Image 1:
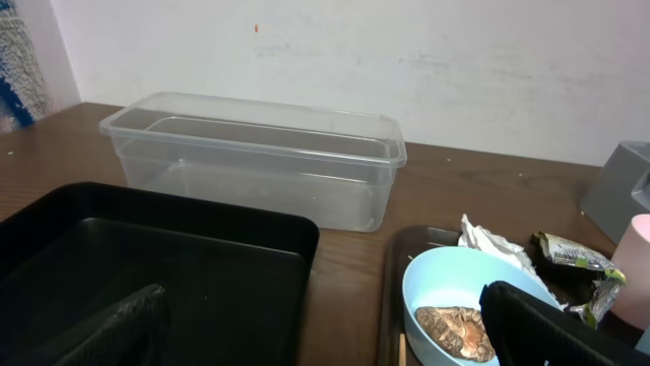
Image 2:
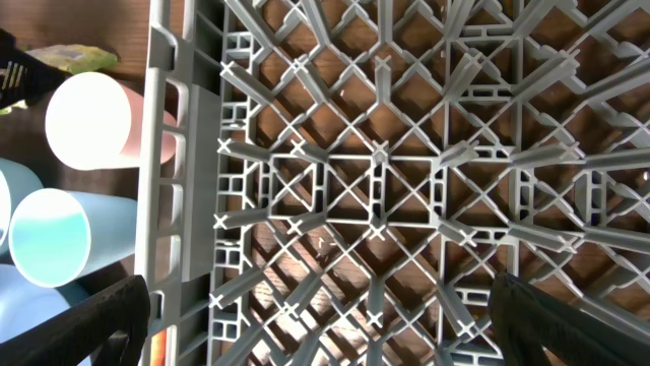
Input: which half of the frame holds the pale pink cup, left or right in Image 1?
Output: Right.
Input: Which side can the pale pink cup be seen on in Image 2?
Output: Left.
